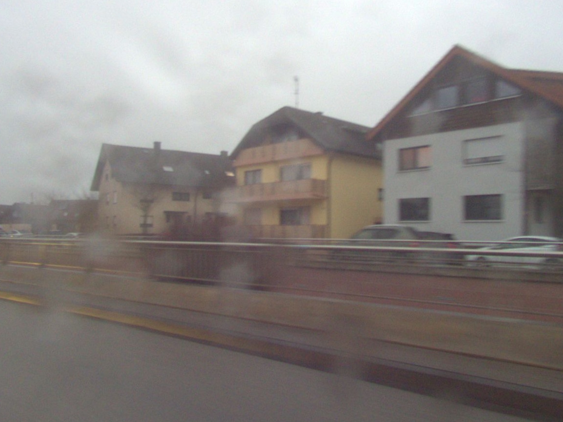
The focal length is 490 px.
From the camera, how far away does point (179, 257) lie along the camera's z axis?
8.34 meters

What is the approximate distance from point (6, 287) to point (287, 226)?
2116cm

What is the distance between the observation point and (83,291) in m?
9.41

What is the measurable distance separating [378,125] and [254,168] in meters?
11.1

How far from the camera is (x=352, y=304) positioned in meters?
15.3

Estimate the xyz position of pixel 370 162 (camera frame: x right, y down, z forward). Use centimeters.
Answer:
(613, -326, 3394)

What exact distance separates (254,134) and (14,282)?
25.4 m

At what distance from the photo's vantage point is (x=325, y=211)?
30.7m

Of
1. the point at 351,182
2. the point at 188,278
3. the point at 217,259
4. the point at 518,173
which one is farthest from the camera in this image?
the point at 351,182

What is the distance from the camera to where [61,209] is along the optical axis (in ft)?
114

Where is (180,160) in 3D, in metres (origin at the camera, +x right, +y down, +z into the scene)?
(-12.42, -6.01, 59.28)

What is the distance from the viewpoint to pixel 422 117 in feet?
85.6

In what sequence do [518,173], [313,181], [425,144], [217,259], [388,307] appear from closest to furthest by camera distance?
[217,259] → [388,307] → [518,173] → [425,144] → [313,181]

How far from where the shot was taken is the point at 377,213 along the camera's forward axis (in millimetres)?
34361

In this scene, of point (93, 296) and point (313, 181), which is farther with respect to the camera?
point (313, 181)

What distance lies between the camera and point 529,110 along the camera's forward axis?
73.6 ft

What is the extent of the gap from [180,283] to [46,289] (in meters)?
3.84

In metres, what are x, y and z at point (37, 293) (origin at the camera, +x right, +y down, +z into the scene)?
(-4.96, 1.64, 9.71)

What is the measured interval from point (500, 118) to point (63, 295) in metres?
20.9

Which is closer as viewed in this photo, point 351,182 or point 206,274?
point 206,274

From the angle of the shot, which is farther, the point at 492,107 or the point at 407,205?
the point at 407,205

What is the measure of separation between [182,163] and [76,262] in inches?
1949

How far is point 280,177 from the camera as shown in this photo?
33759mm
